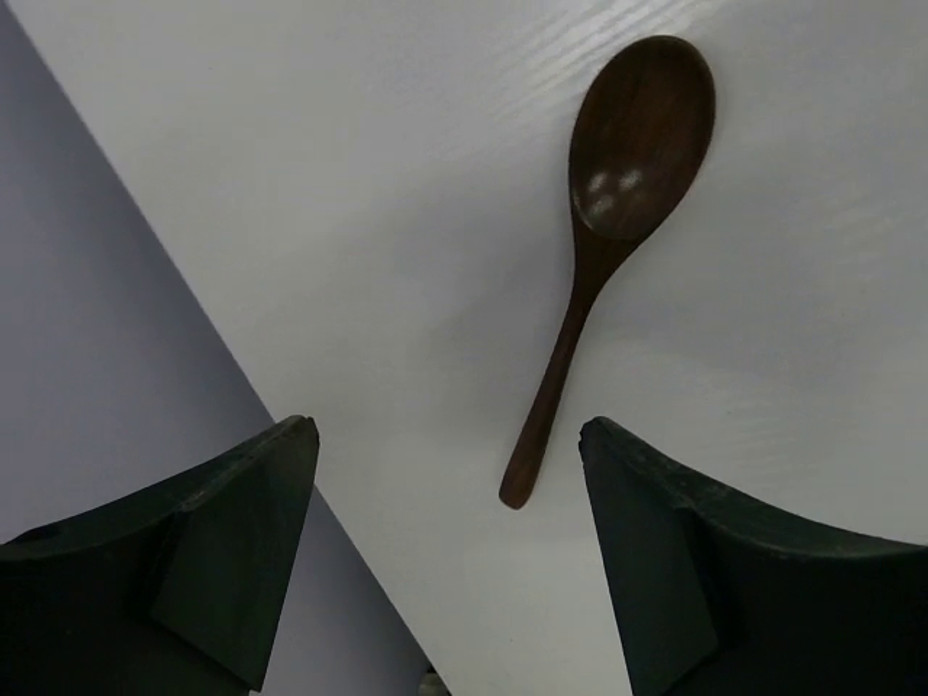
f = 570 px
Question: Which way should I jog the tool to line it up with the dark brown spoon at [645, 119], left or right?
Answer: right

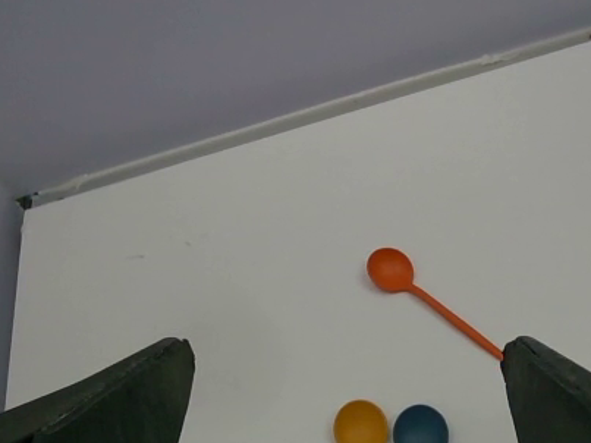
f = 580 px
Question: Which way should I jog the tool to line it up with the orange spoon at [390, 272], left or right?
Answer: right

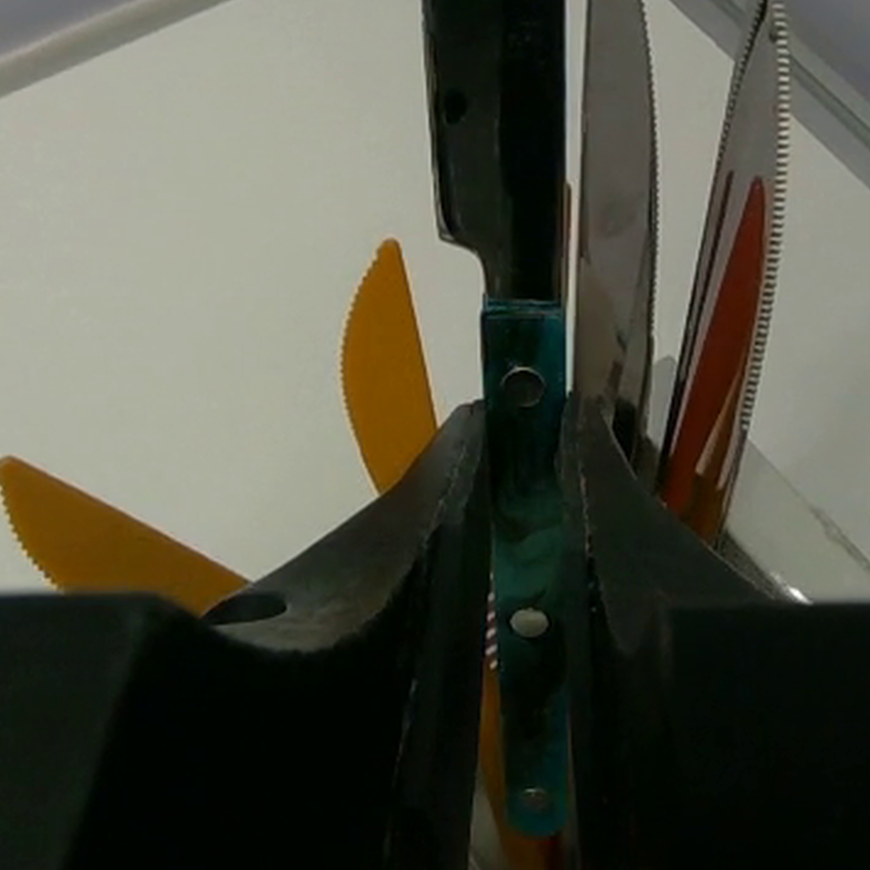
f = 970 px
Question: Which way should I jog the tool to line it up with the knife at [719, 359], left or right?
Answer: right

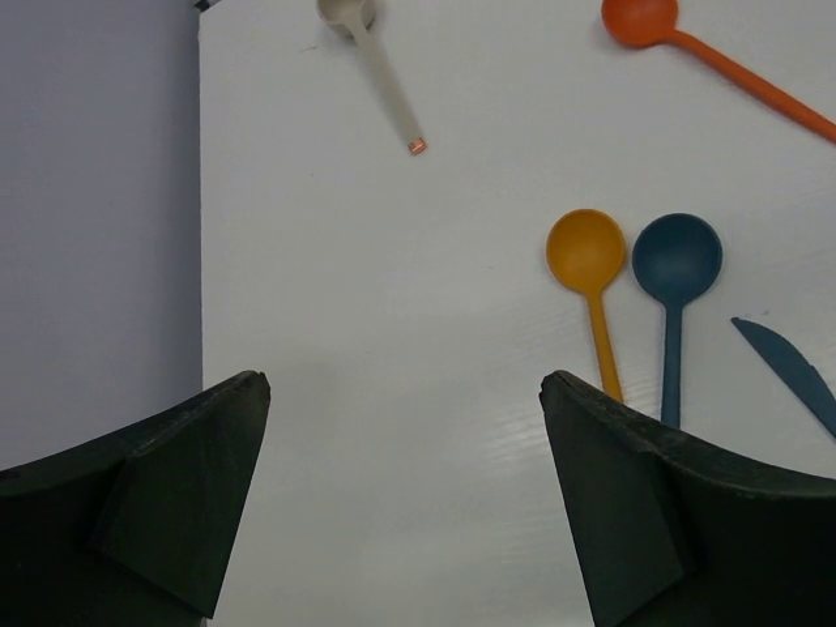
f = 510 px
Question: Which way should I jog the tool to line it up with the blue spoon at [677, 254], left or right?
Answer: right

